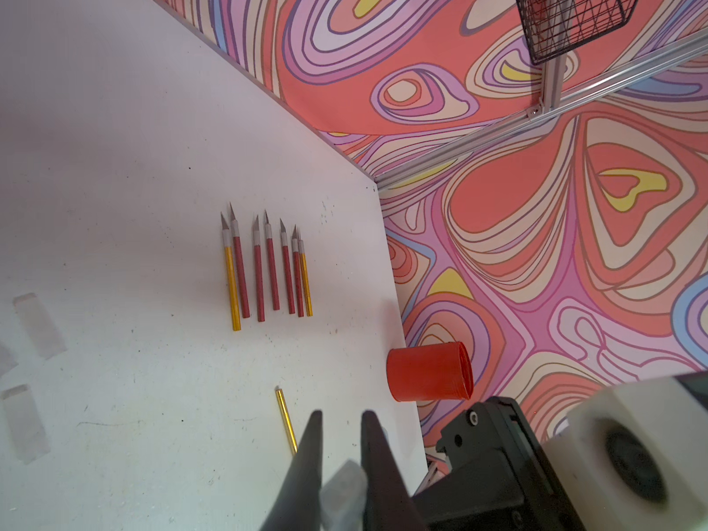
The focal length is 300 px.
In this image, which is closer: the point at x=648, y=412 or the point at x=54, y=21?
Comparing how far the point at x=648, y=412 and the point at x=54, y=21 are from the camera, the nearer is the point at x=648, y=412.
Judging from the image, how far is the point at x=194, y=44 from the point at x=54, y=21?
The Euclidean distance from the point at x=194, y=44 to the point at x=54, y=21 measures 161 mm.
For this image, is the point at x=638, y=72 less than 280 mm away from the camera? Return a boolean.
false
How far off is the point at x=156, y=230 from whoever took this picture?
Seen from the camera, the point at x=156, y=230 lies at a depth of 282 mm.
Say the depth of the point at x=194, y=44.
From where the picture was taken, the point at x=194, y=44 is about 380 mm away.
